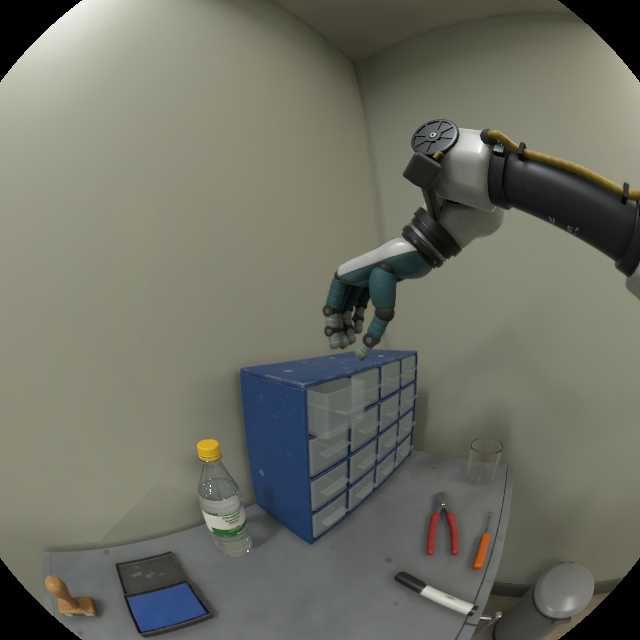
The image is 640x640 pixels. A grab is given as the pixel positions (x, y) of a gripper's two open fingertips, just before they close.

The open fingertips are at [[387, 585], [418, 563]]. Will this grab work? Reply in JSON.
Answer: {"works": false, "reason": "off_balance"}

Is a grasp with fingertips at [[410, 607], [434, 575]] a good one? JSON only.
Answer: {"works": true}

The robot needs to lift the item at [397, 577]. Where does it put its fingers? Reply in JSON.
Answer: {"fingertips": [[424, 605], [440, 588]]}

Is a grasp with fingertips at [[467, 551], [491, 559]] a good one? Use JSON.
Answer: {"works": true}

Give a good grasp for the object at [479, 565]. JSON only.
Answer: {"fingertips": [[469, 552], [490, 554]]}

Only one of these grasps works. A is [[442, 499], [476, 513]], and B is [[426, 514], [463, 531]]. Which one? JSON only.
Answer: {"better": "B", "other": "finger_hits_object"}

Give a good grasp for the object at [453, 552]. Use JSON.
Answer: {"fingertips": [[423, 521], [460, 521]]}

